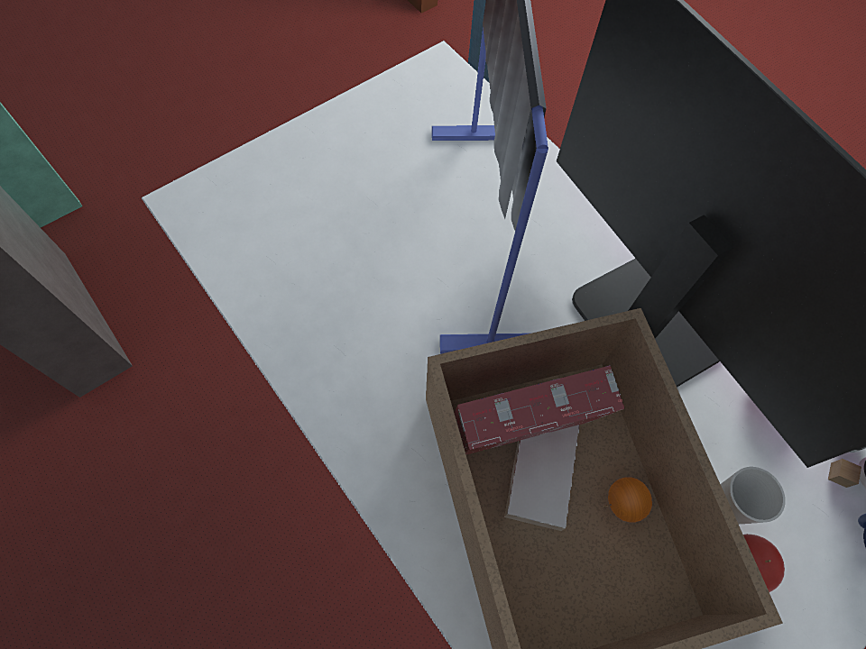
Operator: How far back from the lens is the cup seen at column 754, row 496?
1: 59.4 cm
2: 85.3 cm
Robot: 2
Operator: In the actual world, the cup seen at column 754, row 496 is how far from the cube seen at column 844, row 473?
1: 4.6 cm
2: 16.0 cm
3: 8.5 cm
Robot: 2
Operator: How much further from the lens than pixel column 615, row 606 is pixel column 366, row 528?
1: 33.9 cm
2: 76.5 cm
3: 22.6 cm
4: 51.0 cm
Robot: 2
Operator: How far does pixel column 557, row 123 lie from the point of view of this shot?
1: 221.3 cm
2: 116.7 cm
Robot: 1
Operator: Measure how far the box seen at column 543, row 479 and pixel column 557, row 123 are from each other.
1: 288.6 cm
2: 95.5 cm
3: 166.0 cm
4: 501.8 cm
Robot: 3
Operator: Camera-wise, the box seen at column 543, row 479 or pixel column 759, row 288, which is closer?
1: the box seen at column 543, row 479
2: pixel column 759, row 288
Robot: 2
